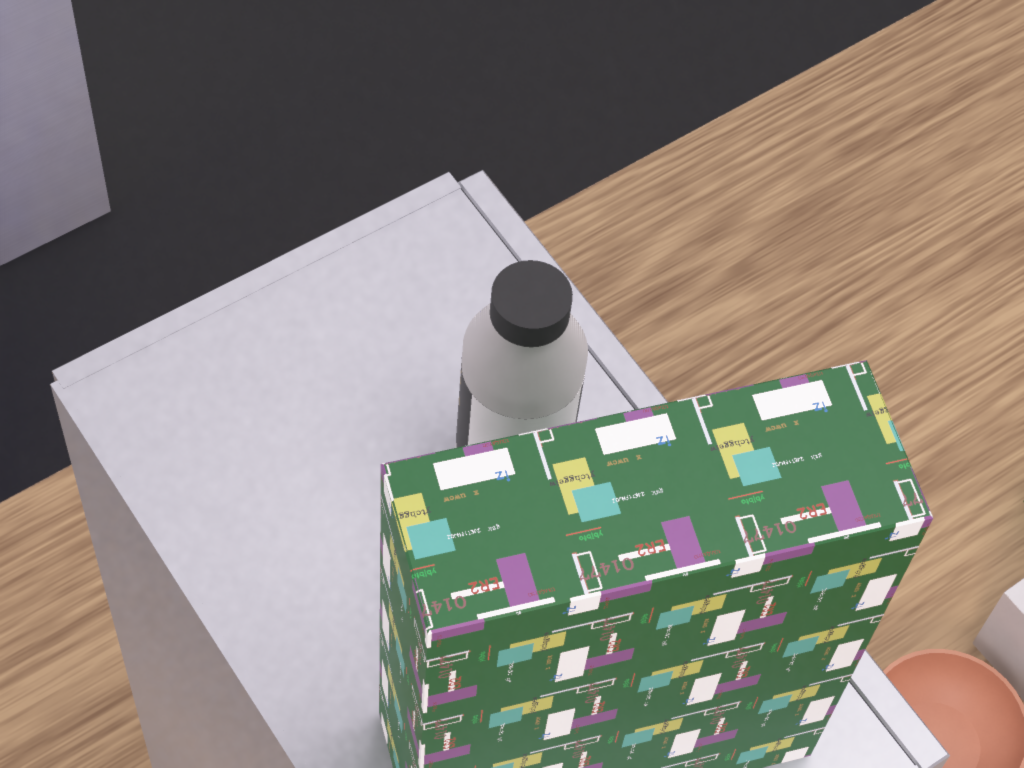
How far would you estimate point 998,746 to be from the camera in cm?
140.0

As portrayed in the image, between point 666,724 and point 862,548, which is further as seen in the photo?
point 666,724

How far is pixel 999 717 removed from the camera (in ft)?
4.614

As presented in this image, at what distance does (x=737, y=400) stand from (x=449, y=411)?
9.79 inches

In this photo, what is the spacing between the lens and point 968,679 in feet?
4.645

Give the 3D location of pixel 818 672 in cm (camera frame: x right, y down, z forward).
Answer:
(10.7, 10.1, 71.7)

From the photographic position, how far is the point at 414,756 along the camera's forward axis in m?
0.700

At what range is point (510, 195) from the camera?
2556 millimetres

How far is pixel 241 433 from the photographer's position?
0.858 metres

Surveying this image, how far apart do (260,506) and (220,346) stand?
79mm

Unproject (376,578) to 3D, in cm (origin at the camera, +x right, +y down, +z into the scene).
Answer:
(-5.5, 7.8, 82.8)

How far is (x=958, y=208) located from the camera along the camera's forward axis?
1.646m

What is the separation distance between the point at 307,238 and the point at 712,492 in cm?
191.9

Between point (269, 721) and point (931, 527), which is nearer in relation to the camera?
point (269, 721)

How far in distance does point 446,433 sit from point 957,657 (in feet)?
2.162

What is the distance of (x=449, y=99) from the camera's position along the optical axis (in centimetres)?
262.7

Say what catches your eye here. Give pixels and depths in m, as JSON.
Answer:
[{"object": "box", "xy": [644, 580], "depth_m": 0.607}]
